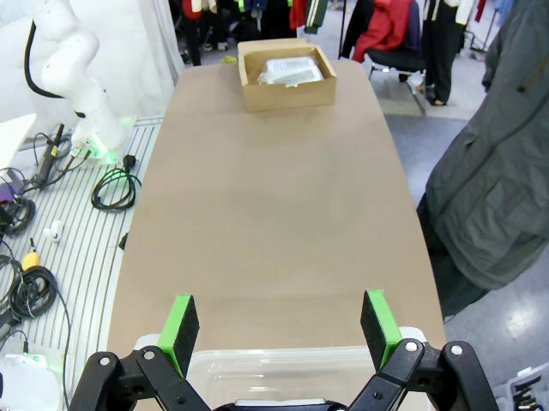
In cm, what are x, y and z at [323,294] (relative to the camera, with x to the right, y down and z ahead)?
(8.3, 14.1, 51.8)

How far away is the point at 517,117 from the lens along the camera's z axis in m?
0.423

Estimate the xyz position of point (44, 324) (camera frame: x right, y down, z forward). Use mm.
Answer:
(-591, 288, 607)

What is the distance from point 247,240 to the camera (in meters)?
0.585

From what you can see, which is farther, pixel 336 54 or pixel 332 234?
pixel 336 54

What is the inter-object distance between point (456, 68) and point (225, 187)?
3196mm

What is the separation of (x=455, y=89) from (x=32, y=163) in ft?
10.384

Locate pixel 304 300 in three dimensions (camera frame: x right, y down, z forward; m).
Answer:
(0.049, 0.149, 0.513)

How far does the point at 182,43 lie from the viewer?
8.236 feet

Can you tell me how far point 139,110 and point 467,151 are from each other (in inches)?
82.14

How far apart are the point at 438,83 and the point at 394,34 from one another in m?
0.563

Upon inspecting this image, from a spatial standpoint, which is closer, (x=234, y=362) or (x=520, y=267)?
(x=234, y=362)

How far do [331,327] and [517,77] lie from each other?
0.559 metres

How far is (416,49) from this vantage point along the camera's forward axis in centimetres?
200.9

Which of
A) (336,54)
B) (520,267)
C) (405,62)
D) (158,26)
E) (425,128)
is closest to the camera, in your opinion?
(520,267)

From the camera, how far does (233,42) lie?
2810 mm

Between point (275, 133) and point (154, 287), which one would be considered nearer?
point (154, 287)

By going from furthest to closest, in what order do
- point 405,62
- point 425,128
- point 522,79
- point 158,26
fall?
point 425,128 > point 405,62 > point 158,26 > point 522,79

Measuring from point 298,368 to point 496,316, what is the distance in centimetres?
145.3

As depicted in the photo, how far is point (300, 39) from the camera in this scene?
0.919 metres

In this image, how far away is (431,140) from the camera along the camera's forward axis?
79.07 inches

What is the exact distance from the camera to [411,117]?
214.6 cm

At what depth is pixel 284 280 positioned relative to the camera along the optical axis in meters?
0.536
